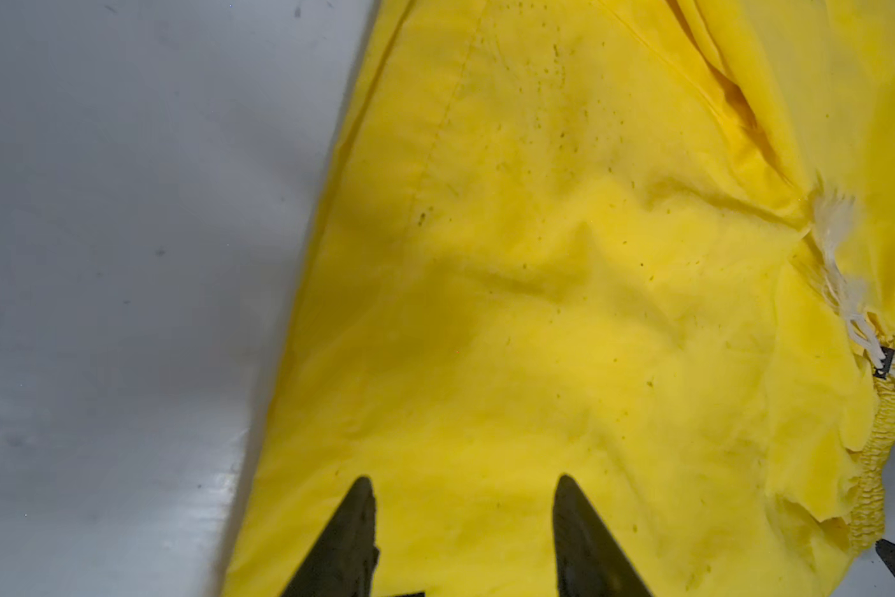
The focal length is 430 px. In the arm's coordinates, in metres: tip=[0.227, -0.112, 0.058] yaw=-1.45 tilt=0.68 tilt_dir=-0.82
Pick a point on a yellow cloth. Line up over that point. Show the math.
Yellow cloth: pixel (653, 59)
Going straight down, the gripper lands at: (377, 416)
Offset right in the picture: about 0.122 m
Offset up in the picture: about 0.118 m
Picture right, in the arm's axes = (cos(yaw), sin(yaw)) = (cos(-1.45), sin(-1.45)) = (0.121, -0.993)
Picture up, in the arm's axes = (-sin(yaw), cos(yaw)) = (0.993, 0.121)
Move = offset right * picture right + offset up * picture up = 0.122 * (0.121, -0.993) + 0.118 * (0.993, 0.121) = (0.132, -0.107) m
Goal = tip + move = (0.227, -0.112) + (0.132, -0.107) = (0.359, -0.219) m
Distance to move = sqrt(0.132^2 + (-0.107)^2) = 0.170 m
Lined up already (within 0.02 m)? 0.170 >= 0.02, so no
